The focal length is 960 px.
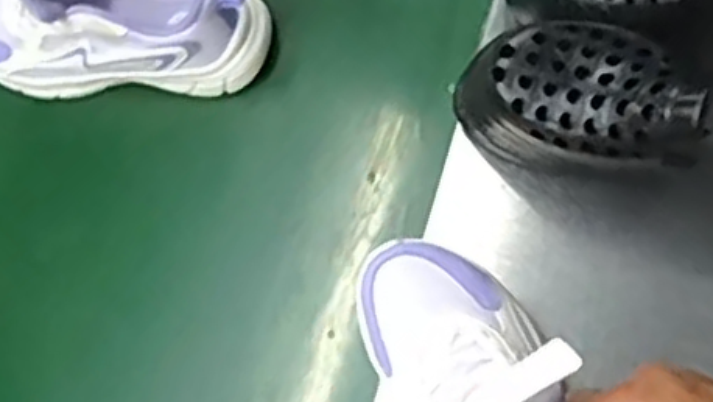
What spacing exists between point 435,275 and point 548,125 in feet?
0.380

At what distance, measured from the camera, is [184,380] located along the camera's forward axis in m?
0.665

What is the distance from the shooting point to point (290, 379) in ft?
2.138

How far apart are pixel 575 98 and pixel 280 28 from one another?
278mm

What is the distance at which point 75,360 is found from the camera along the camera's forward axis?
0.676 meters

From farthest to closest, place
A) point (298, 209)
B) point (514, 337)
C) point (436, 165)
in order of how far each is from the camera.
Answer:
point (298, 209), point (436, 165), point (514, 337)

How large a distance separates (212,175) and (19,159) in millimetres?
144

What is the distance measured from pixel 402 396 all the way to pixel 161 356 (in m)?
0.200

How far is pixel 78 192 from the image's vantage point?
2.308 ft

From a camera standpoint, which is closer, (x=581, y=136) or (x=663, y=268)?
(x=581, y=136)

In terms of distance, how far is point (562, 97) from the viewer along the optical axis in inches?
19.49

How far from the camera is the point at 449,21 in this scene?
672mm

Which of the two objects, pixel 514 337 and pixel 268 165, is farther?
pixel 268 165

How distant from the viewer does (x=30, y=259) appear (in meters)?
0.698

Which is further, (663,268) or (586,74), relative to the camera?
(663,268)

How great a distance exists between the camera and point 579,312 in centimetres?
59.5

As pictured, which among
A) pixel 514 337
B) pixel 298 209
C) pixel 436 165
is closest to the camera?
pixel 514 337

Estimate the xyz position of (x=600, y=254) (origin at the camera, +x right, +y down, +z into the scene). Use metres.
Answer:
(0.152, 0.033, 0.600)

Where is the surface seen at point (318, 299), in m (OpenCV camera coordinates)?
(-0.025, 0.066, 0.665)

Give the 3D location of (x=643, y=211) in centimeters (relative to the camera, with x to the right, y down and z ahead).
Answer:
(18.0, 0.6, 60.1)

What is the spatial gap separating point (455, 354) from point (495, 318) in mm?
38

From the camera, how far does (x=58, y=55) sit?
2.201 ft

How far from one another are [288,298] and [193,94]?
160 mm
